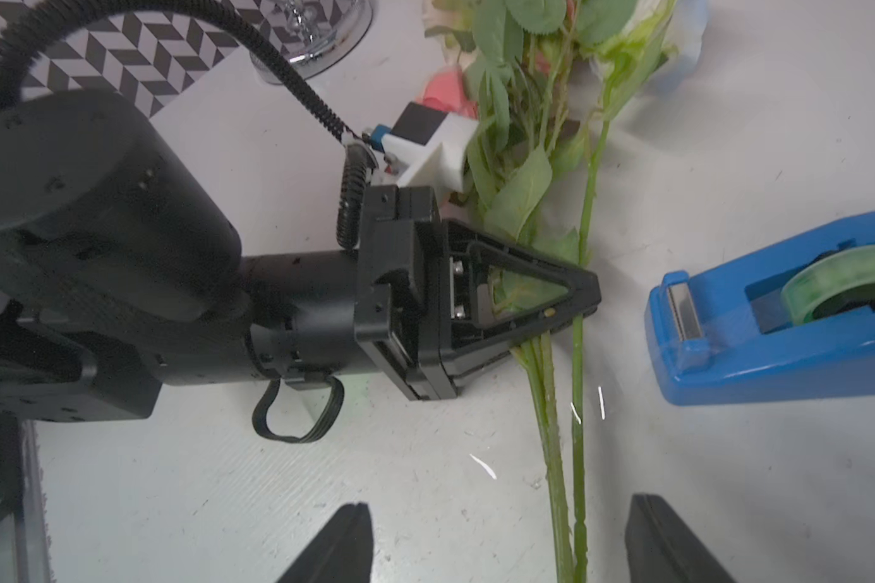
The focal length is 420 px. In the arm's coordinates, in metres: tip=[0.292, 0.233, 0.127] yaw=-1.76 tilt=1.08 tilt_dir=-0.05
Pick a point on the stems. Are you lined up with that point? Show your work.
Stems: pixel (579, 432)
Where the gripper would land if it went straight down: (531, 553)
Offset right in the image ≈ 0.027 m
Offset up in the image ≈ 0.044 m
Image right, in the arm's axes = (cos(yaw), sin(yaw)) = (cos(-1.76), sin(-1.76)) = (-0.188, -0.982)
Image up, in the arm's axes = (-sin(yaw), cos(yaw)) = (0.982, -0.188)
Move = offset right × image right + offset up × image up = 0.027 × (-0.188, -0.982) + 0.044 × (0.982, -0.188) = (0.038, -0.035) m
Target = tip + move = (0.292, 0.233) + (0.038, -0.035) = (0.330, 0.198) m
Distance to move = √(0.038² + (-0.035)²) = 0.052 m
Lined up (within 0.02 m)? 0.052 ≥ 0.02, so no
